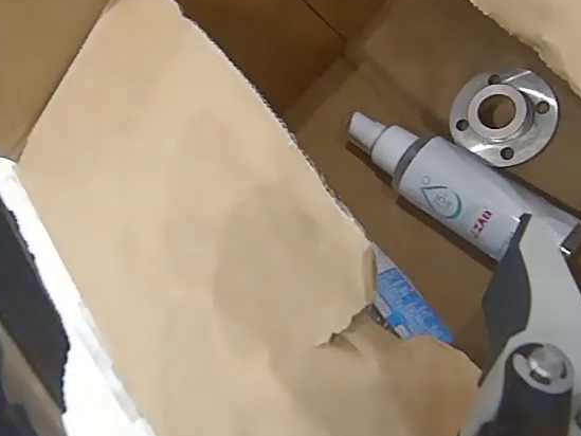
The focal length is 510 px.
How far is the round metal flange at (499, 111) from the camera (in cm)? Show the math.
True size ≈ 5.8 cm
Endpoints: (462, 87), (549, 143)
Size in the image = √((549 − 462)² + (143 − 87)²) = 103 px
Distance = focal length × true size / size in the image = 510 × 5.8 / 103 = 28.7 cm
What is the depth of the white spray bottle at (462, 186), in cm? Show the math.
True size ≈ 3.9 cm
Endpoints: (440, 223), (480, 158)
Size in the image = √((480 − 440)² + (223 − 158)²) = 76 px
Distance = focal length × true size / size in the image = 510 × 3.9 / 76 = 26.2 cm
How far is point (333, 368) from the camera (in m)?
0.15
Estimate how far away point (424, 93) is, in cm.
31.0
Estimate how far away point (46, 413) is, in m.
0.09
